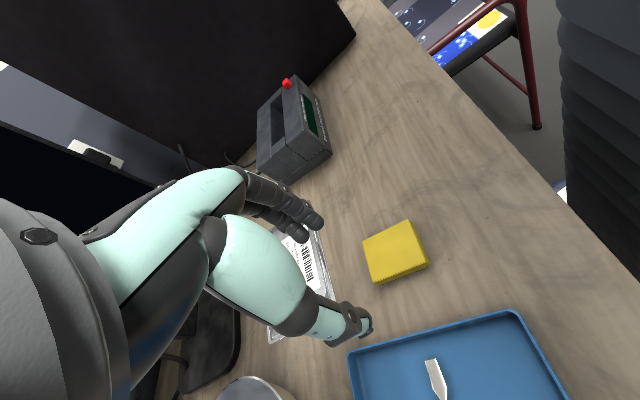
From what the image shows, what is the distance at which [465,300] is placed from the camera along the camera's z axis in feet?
0.60

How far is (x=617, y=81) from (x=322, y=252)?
0.928 ft

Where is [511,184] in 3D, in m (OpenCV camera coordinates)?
(0.145, -0.012, 0.193)

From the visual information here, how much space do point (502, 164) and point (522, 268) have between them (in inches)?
3.22

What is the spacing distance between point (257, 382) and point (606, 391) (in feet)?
0.79

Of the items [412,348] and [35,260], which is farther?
[412,348]

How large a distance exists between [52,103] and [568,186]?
94.4 cm

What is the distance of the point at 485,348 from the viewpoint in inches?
6.43

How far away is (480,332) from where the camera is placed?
168 mm

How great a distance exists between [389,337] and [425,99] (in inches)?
9.51

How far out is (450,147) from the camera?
23.9 centimetres

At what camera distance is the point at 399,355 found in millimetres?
194

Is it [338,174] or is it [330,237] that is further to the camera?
[338,174]

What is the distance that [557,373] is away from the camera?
0.463 ft

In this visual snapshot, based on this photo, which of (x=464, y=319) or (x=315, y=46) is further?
(x=315, y=46)

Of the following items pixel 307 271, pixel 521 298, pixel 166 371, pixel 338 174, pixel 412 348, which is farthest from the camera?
pixel 166 371

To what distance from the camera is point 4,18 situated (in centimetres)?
31.5

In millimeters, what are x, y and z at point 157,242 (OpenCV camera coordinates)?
(-37, 10, 59)

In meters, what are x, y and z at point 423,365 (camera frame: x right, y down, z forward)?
(0.073, 0.117, 0.181)

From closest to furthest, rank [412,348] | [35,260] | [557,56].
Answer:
[35,260] → [412,348] → [557,56]

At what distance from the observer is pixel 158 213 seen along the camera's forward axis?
0.07m

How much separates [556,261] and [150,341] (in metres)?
0.21

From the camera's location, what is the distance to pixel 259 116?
410 mm
